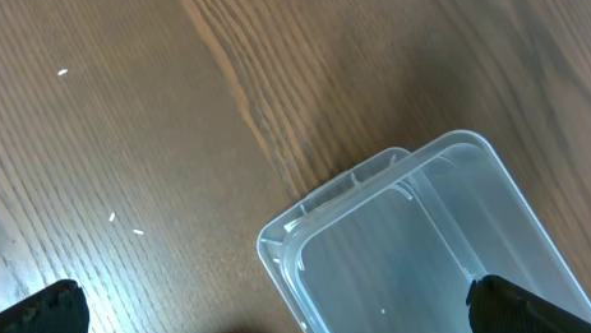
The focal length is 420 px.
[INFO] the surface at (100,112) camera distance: 300 millimetres.
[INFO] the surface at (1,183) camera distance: 282 millimetres.
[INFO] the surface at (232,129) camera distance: 317 millimetres.
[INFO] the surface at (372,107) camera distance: 341 millimetres.
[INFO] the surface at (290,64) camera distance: 332 millimetres.
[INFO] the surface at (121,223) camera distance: 294 millimetres.
